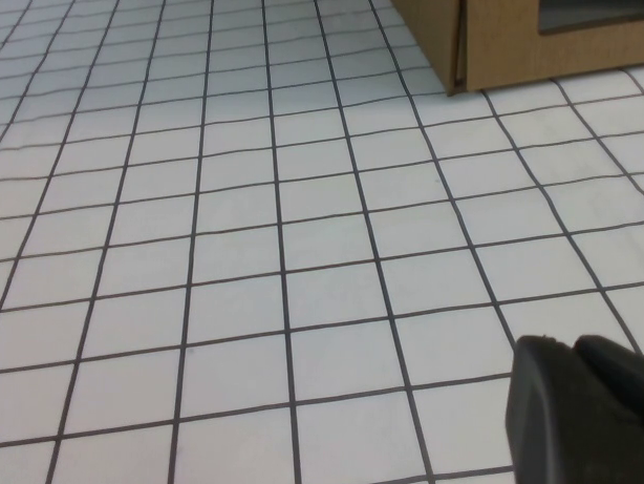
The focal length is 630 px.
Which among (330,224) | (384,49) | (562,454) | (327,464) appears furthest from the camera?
(384,49)

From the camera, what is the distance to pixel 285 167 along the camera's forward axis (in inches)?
15.18

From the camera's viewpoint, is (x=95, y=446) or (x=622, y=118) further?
(x=622, y=118)

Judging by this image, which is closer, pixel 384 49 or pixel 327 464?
pixel 327 464

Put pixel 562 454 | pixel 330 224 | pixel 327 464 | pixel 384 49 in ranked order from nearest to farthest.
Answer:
pixel 562 454
pixel 327 464
pixel 330 224
pixel 384 49

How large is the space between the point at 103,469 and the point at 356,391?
102mm

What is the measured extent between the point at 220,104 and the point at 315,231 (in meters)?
0.160

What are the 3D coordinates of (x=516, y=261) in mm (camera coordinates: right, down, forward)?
(94, 10, 309)

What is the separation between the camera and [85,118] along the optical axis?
17.78 inches

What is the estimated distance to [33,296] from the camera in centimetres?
31.9

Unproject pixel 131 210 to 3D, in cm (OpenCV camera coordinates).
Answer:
(-10.9, -1.8, 36.6)

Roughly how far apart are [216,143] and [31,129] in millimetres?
138

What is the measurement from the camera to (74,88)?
0.487 metres

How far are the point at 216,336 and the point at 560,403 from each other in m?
0.215

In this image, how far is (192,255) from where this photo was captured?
332 millimetres

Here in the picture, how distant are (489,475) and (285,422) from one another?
0.079 m

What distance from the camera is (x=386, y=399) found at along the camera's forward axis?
25.6 cm

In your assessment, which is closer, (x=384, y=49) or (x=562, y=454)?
(x=562, y=454)

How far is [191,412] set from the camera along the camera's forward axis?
0.260m

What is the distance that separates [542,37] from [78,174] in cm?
30.3

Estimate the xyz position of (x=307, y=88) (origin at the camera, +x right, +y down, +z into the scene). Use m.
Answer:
(-0.010, -0.110, 0.457)

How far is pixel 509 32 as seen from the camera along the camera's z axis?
0.398 meters

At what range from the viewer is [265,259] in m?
0.325
